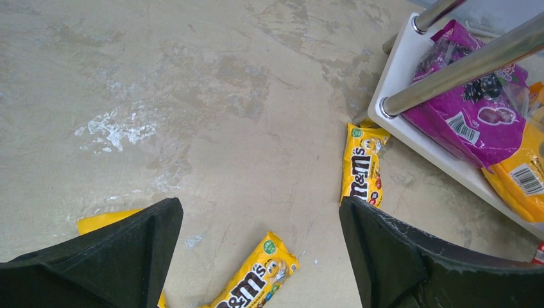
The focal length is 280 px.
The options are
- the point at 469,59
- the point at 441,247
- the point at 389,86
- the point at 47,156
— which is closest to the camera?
the point at 441,247

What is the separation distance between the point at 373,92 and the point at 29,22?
44.7 centimetres

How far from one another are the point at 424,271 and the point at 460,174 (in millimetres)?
382

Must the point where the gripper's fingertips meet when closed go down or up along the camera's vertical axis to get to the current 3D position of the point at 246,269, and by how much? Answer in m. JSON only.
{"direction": "down", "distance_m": 0.098}

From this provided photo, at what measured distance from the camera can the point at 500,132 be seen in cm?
33.4

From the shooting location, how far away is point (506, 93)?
0.351 metres

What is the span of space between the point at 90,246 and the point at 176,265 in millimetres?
242

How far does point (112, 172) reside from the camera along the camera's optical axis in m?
0.294

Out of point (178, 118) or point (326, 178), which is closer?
point (178, 118)

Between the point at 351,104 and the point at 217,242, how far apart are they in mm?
276

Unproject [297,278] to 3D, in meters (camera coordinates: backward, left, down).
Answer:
(-0.340, -0.026, 0.151)

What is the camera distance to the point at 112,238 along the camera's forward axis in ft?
0.288

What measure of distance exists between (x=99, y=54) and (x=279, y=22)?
241mm

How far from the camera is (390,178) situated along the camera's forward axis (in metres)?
0.419

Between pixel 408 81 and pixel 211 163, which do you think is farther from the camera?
pixel 408 81

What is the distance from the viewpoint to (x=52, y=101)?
0.942 ft

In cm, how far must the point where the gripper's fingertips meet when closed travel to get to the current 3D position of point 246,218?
19.4

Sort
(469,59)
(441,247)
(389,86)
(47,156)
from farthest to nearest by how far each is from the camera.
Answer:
(389,86), (47,156), (469,59), (441,247)

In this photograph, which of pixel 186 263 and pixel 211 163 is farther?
pixel 211 163

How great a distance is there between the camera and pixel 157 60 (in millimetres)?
333

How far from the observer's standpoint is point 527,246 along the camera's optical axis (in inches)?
19.54

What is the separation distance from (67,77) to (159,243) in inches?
10.92

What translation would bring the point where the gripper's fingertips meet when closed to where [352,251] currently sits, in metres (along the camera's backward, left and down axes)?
(0.016, -0.045, 0.021)

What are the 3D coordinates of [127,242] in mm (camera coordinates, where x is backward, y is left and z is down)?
(-94, 51, 29)

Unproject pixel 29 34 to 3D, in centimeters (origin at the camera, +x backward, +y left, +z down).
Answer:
(-29.2, 26.3, -13.1)

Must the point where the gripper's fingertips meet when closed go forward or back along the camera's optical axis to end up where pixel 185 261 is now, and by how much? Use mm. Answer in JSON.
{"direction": "forward", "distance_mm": 153}

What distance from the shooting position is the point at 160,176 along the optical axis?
12.17 inches
